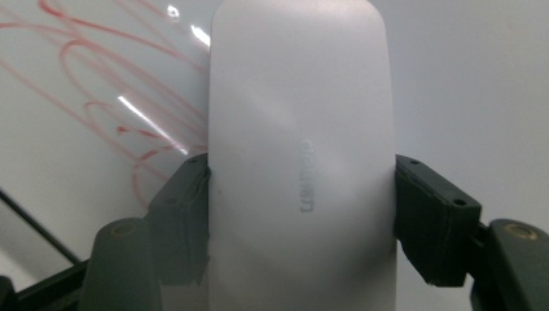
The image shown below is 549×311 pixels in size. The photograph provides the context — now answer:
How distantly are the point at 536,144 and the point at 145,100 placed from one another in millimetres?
182

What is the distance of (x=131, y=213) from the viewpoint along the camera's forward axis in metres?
0.113

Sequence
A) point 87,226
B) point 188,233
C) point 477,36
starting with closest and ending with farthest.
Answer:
point 188,233 < point 87,226 < point 477,36

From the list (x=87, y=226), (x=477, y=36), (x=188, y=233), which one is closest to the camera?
(x=188, y=233)

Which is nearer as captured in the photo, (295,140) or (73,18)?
(295,140)

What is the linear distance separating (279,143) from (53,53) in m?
0.105

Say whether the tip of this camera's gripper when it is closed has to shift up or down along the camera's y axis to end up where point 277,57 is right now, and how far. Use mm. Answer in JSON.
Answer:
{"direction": "up", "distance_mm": 36}

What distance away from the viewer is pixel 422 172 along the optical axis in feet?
0.262

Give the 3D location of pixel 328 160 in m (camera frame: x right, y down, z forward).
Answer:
(0.016, 0.001, 0.082)

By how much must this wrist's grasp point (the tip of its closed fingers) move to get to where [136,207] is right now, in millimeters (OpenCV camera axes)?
(-64, 15, 1)

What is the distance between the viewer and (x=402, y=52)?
0.430 feet

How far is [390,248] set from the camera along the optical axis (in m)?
0.084

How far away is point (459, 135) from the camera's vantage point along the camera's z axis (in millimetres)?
132

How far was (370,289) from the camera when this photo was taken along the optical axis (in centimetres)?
8.3

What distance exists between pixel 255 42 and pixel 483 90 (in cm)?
11.7

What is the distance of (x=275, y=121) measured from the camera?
8.3 centimetres

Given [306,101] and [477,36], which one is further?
[477,36]

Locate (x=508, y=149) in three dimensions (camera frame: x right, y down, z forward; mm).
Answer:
(112, -3, 134)

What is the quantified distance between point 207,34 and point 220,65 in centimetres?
4.5

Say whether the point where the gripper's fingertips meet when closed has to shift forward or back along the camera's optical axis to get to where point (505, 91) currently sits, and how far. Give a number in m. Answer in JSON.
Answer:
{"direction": "forward", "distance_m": 0.023}

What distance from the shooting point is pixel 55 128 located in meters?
0.113

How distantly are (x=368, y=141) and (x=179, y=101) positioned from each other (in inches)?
3.06

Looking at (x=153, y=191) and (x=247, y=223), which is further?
(x=153, y=191)

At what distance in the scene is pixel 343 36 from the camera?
0.088 meters

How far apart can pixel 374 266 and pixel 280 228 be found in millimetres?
30

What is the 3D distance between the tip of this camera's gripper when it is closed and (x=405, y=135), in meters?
0.057

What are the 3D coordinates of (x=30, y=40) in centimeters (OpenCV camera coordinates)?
(-10.0, -4.7, 11.5)
